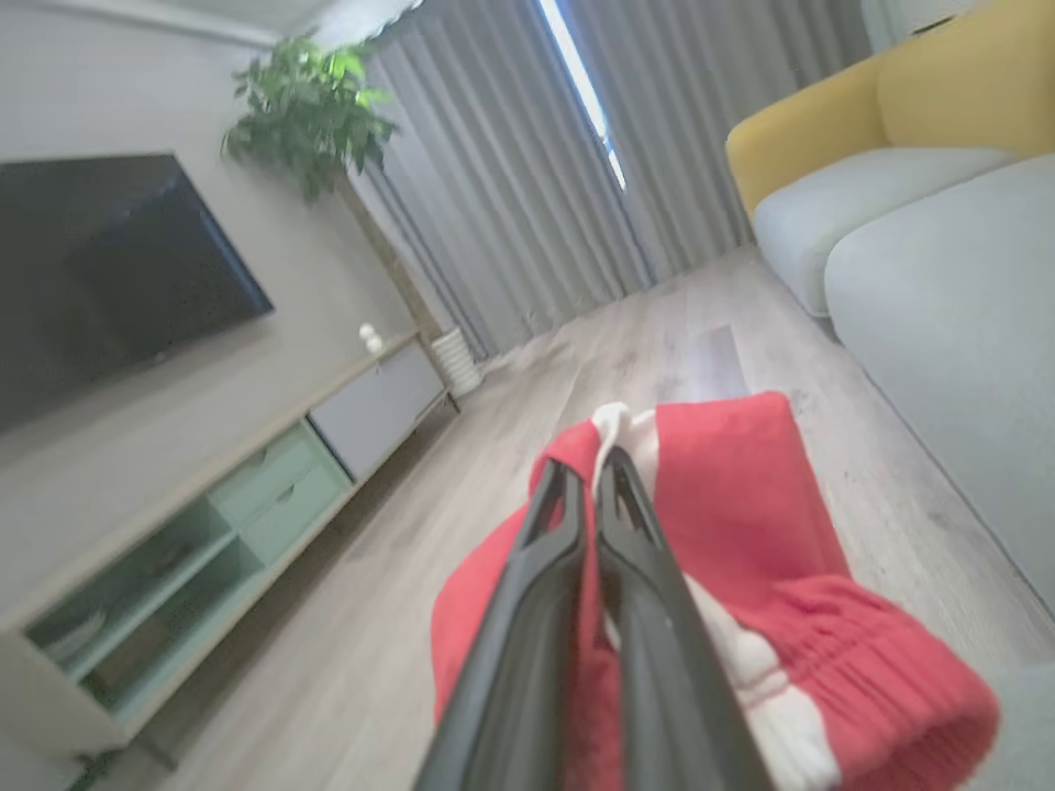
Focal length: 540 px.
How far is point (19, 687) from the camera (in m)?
1.13
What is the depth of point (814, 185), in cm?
195.3
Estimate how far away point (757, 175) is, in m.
2.42
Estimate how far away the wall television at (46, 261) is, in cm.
165.3
